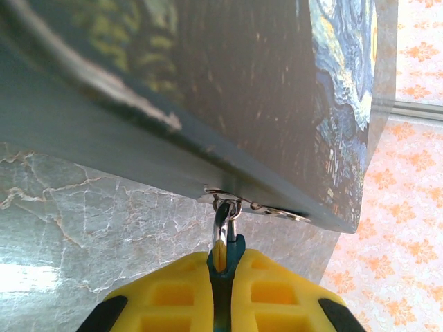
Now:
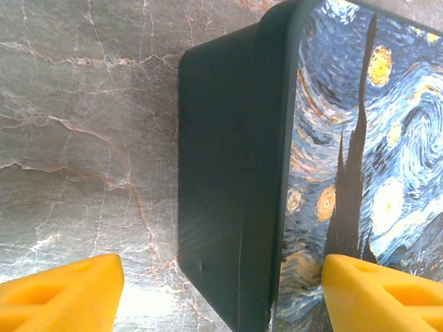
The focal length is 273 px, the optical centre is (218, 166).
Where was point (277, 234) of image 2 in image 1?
moved
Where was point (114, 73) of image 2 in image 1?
out of view
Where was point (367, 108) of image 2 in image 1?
out of view
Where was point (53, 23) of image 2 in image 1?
out of view
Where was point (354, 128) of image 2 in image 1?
out of view
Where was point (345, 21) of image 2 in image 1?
out of view
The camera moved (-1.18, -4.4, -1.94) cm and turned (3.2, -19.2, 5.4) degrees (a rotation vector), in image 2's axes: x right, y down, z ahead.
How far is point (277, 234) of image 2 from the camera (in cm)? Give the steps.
Same point in image 1: it moved, so can't triangulate
Depth ≈ 7.7 cm
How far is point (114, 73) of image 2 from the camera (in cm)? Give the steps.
Same point in image 1: out of view, so can't triangulate
Depth ≈ 11.5 cm
